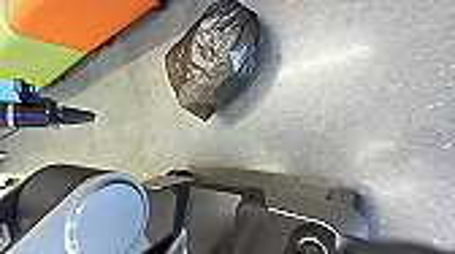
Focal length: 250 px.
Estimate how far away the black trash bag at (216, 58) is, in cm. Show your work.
Actual size ≈ 24.9 cm
Edge pixels: (187, 32), (245, 84)
Size in pixels = sqrt((245 - 187)^2 + (84 - 32)^2) = 78 px
Depth = focal length * actual size / size in pixels = 250 * 24.9 / 78 = 79.8 cm
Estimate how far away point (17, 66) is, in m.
1.32
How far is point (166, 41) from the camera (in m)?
1.10
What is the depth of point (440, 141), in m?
0.56
